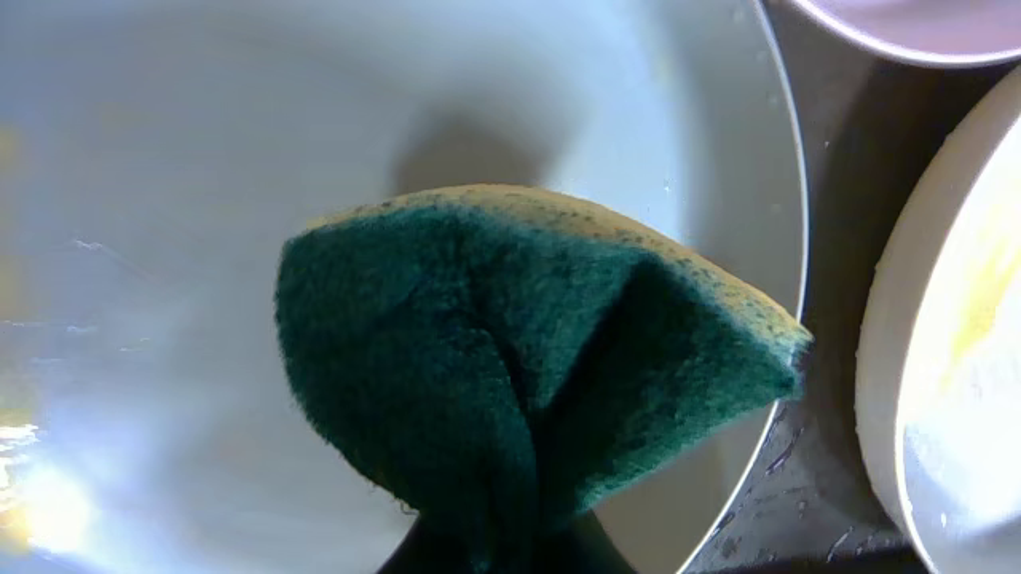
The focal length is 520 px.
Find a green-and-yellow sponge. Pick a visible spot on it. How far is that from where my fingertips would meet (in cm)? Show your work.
Where the fingertips would meet: at (507, 472), depth ≈ 9.5 cm
Green-and-yellow sponge: at (527, 383), depth ≈ 7.9 cm
Forward = object depth − fingertip depth = 7.9 − 9.5 = -1.6 cm
Right of the fingertips ≈ 0.3 cm
Down from the fingertips ≈ -1.9 cm
Total distance = √(forward² + right² + down²) = √((-1.6)² + 0.3² + (-1.9)²) = 2.5 cm
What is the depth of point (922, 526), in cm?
17.3
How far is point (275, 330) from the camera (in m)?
0.104
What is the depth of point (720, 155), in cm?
12.1
